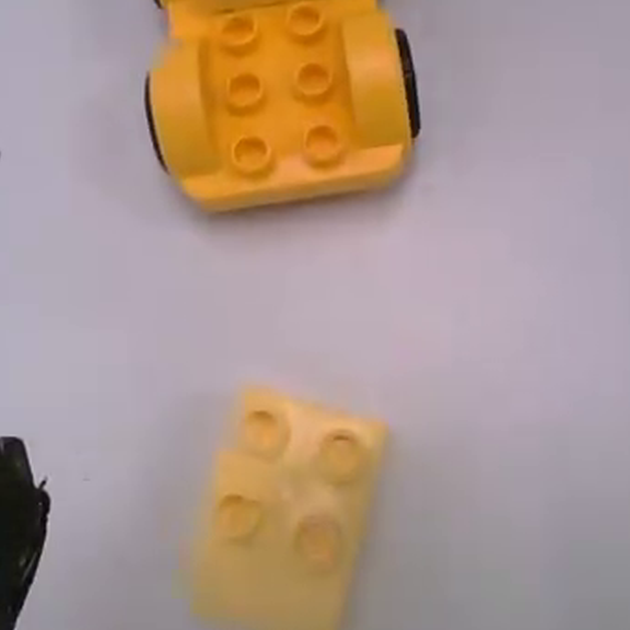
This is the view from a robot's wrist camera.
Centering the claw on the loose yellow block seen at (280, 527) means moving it 0.8 in left and 1.6 in down.
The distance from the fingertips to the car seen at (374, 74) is 3.5 in.
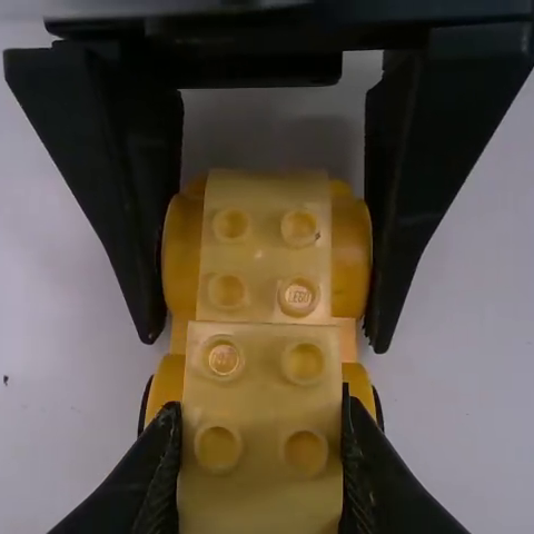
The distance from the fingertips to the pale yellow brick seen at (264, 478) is 1.2 in.
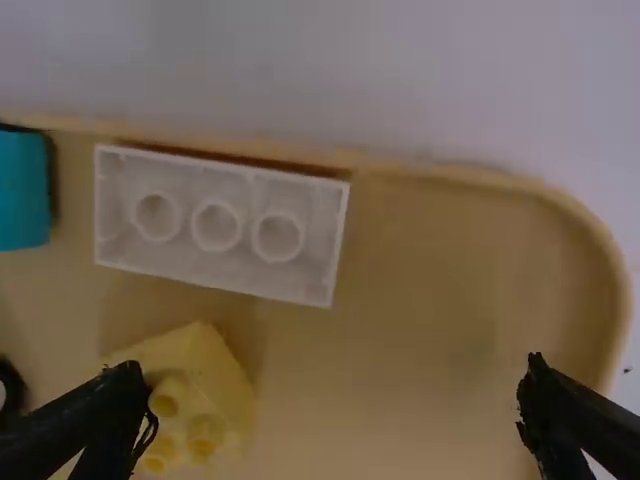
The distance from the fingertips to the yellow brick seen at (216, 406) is 1.2 in.
